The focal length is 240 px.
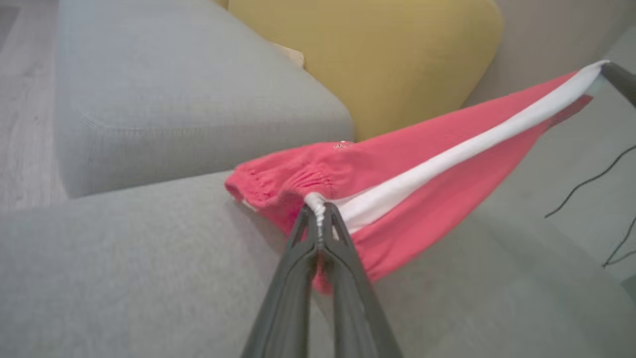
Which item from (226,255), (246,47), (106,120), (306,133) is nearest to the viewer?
(226,255)

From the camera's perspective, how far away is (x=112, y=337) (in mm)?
122

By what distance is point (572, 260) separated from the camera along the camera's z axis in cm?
36.1

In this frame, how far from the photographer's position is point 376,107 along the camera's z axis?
2.063 ft

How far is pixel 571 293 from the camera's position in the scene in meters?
0.29

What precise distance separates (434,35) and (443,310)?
0.55m

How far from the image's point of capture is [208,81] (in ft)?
1.40

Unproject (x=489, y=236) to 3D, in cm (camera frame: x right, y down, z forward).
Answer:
(22.3, 6.1, 31.0)

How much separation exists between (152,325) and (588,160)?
1.06 meters

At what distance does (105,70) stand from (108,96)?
0.07 metres

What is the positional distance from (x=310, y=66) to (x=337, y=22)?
15.2 cm

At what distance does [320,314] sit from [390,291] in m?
0.07

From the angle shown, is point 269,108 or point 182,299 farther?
point 269,108

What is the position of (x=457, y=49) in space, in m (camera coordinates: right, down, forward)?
(0.306, -0.308, 0.520)

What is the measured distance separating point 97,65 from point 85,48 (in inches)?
3.23

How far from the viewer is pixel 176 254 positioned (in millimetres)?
168

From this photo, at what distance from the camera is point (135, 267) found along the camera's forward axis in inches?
6.05

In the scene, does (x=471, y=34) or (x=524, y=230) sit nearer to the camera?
(x=524, y=230)

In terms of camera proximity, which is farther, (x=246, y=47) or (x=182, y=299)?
(x=246, y=47)

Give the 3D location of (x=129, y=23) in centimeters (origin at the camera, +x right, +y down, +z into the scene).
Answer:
(-41.0, -36.4, 50.5)

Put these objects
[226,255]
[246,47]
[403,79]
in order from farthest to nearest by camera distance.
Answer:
[246,47] > [403,79] > [226,255]

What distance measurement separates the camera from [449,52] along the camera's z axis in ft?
1.70

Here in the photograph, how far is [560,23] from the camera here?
548 millimetres
